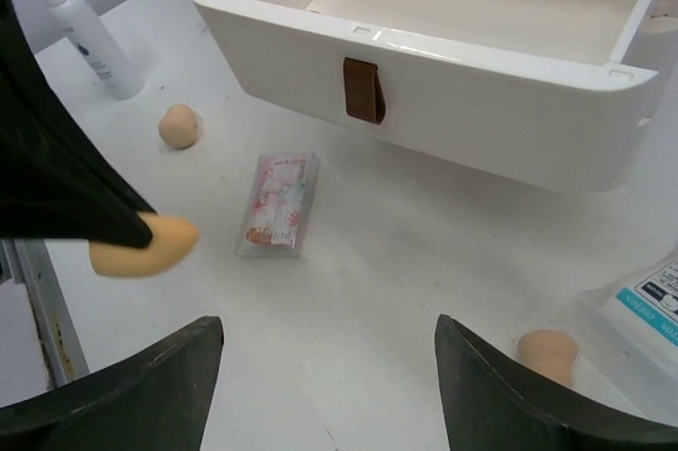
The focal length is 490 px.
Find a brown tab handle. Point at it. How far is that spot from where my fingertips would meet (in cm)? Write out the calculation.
Where the fingertips would meet: at (328, 330), depth ≈ 14.9 cm
Brown tab handle: at (366, 106), depth ≈ 27.0 cm
Forward = object depth - fingertip depth = 27.0 - 14.9 = 12.1 cm
Right of the fingertips ≈ 1.6 cm
Down from the fingertips ≈ -11.1 cm
Distance = √(forward² + right² + down²) = √(12.1² + 1.6² + (-11.1)²) = 16.5 cm
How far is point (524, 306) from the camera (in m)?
0.39
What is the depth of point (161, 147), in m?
0.57
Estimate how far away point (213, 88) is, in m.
0.60
